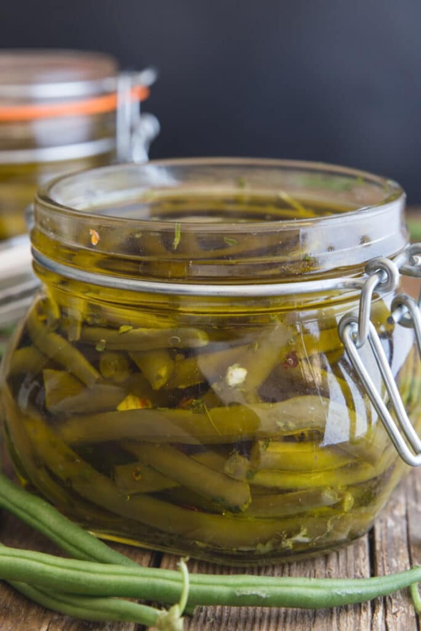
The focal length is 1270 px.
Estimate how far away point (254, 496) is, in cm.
31.7
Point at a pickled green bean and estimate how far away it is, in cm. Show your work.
Pixel: (168, 511)
Edges: (37, 453), (345, 531)
Span in the image = sqrt((345 - 37)**2 + (531 - 453)**2) = 318 px
Physical span ~ 8.1 cm
Distance = focal length * physical span / span in the image = 1270 * 8.1 / 318 = 32.3 cm
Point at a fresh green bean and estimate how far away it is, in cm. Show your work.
Pixel: (89, 606)
Edges: (7, 582), (182, 627)
Span in the image = sqrt((182 - 7)**2 + (627 - 582)**2) = 181 px
Physical span ~ 4.3 cm
Distance = focal length * physical span / span in the image = 1270 * 4.3 / 181 = 30.2 cm
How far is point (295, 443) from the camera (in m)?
0.32
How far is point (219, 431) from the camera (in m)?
0.31
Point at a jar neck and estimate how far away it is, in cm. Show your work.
Pixel: (218, 222)
Edges: (36, 222), (405, 225)
Span in the image = sqrt((405 - 36)**2 + (225 - 222)**2) = 369 px
Physical span ~ 9.5 cm
Distance = focal length * physical span / span in the image = 1270 * 9.5 / 369 = 32.7 cm
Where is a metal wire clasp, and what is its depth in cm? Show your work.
Pixel: (133, 119)
Edges: (134, 73), (134, 161)
Span in the image = 161 - 73 = 88 px
Physical span ~ 3.7 cm
Distance = focal length * physical span / span in the image = 1270 * 3.7 / 88 = 53.4 cm
